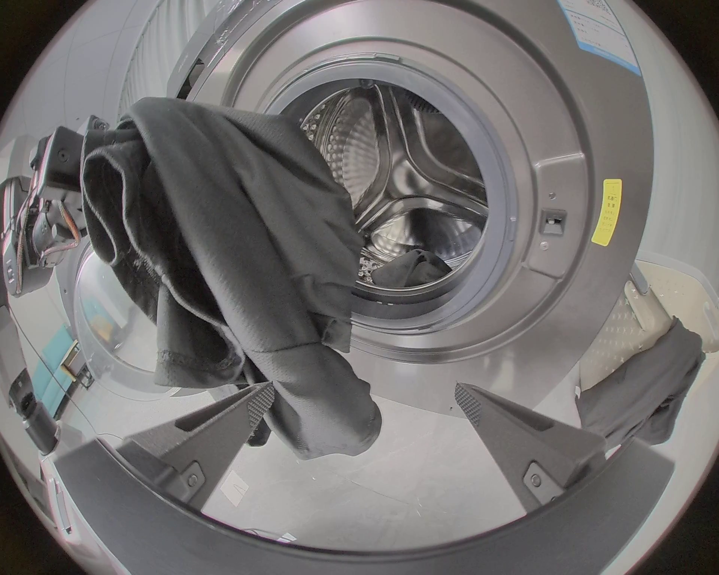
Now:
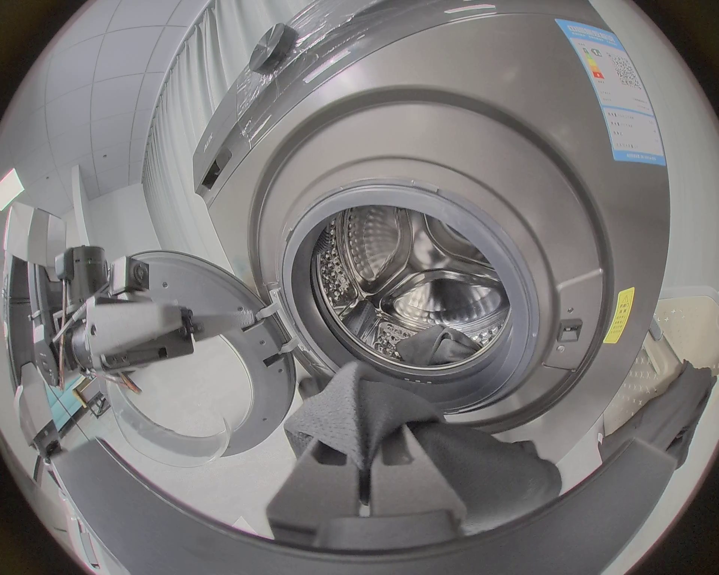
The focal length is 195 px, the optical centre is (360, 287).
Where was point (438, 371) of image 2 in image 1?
[412, 291]
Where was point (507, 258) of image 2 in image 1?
[476, 124]
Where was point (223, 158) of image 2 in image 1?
[196, 73]
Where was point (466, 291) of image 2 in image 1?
[446, 225]
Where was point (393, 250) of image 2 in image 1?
[371, 178]
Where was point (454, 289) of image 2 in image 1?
[433, 222]
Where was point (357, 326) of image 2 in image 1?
hidden
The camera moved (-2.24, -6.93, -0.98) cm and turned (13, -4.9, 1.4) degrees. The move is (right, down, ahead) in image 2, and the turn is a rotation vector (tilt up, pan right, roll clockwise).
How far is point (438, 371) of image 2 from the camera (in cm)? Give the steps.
In image 1: (412, 291)
Lens distortion: too large to triangulate
Depth ≈ 30.5 cm
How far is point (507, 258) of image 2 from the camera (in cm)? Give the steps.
In image 1: (476, 124)
Lens distortion: too large to triangulate
Depth ≈ 12.3 cm
